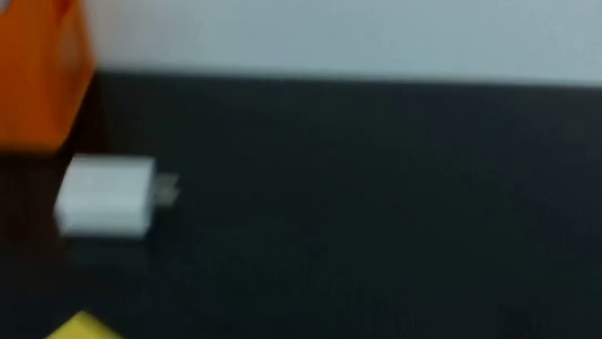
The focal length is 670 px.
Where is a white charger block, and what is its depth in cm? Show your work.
Position in the image: (107, 192)
Edge pixels: (59, 195), (155, 198)
Apparent size = √((155 - 59)² + (198 - 195)²) = 96 px
Physical size ≈ 5.7 cm
Depth = focal length × physical size / apparent size = 670 × 5.7 / 96 = 39.8 cm
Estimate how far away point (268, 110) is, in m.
0.523
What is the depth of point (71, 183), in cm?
40.5
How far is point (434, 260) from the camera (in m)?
0.402
